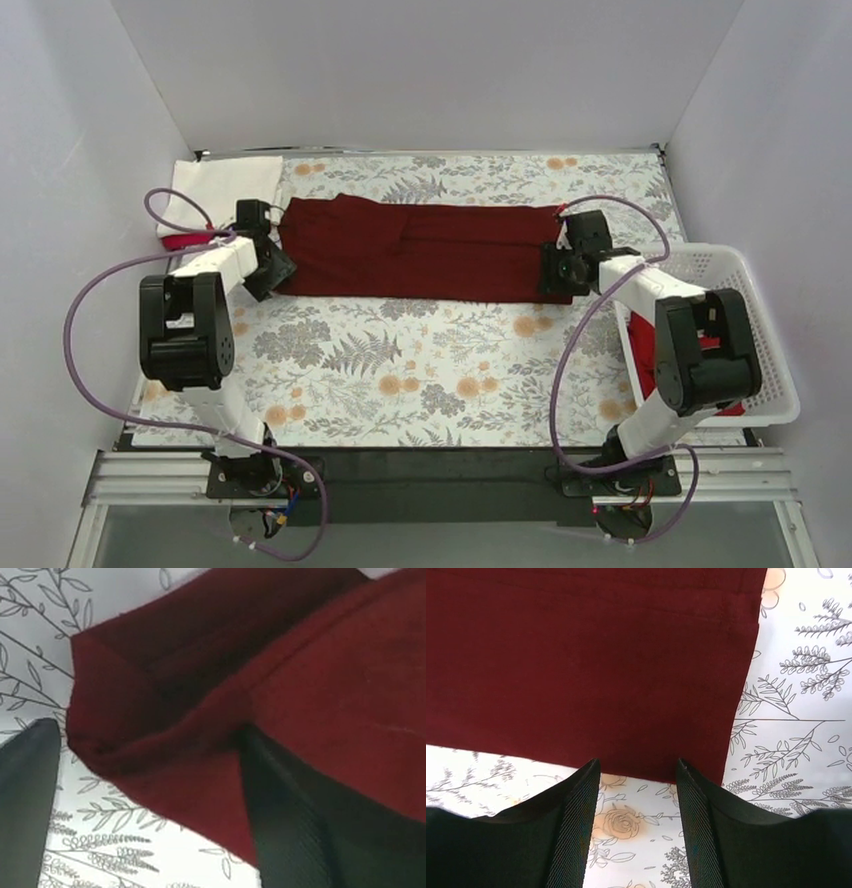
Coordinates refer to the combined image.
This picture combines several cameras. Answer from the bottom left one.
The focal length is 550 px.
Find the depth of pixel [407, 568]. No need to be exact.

around 0.15 metres

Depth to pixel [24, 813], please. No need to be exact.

around 0.11 metres

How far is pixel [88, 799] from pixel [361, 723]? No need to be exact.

around 0.09 metres

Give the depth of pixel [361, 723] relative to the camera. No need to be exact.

around 0.17 metres

